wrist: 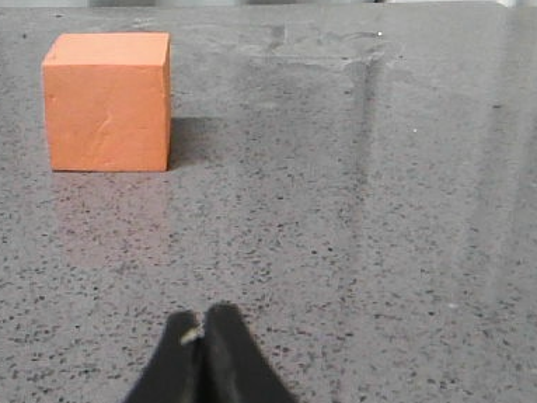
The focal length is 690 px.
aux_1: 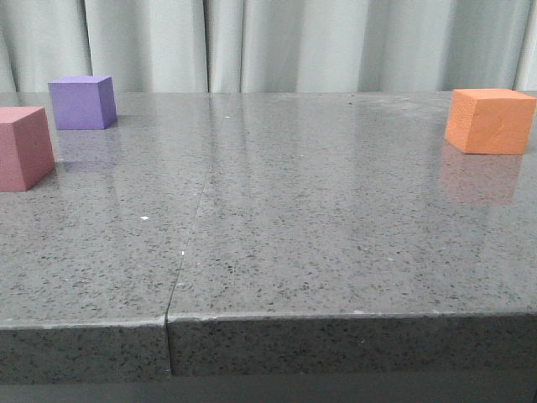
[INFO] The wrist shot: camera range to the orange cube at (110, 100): 339 millimeters.
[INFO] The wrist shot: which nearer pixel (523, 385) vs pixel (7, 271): Pixel (523, 385).
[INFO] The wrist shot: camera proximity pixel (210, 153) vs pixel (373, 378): Pixel (373, 378).
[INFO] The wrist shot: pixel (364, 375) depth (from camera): 236 millimeters.
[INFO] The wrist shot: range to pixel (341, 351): 246 millimeters.
